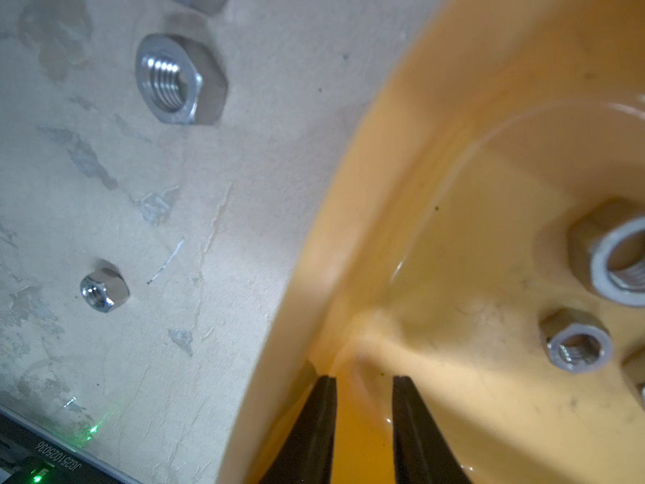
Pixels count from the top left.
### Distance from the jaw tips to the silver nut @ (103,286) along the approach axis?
5.1 centimeters

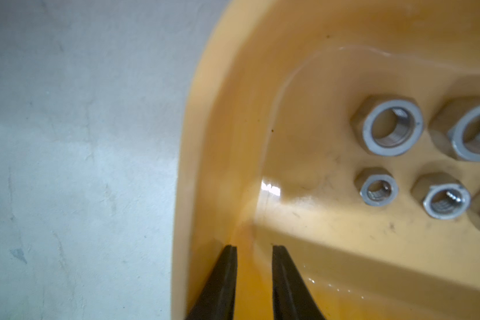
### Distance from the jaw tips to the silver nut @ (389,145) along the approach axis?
1.9 centimeters

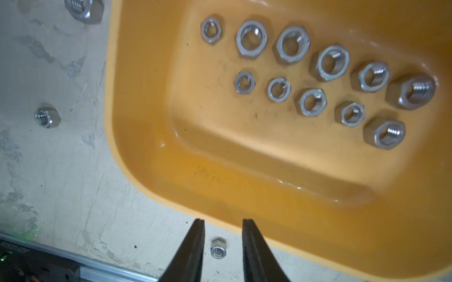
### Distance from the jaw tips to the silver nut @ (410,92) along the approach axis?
7.0 centimeters

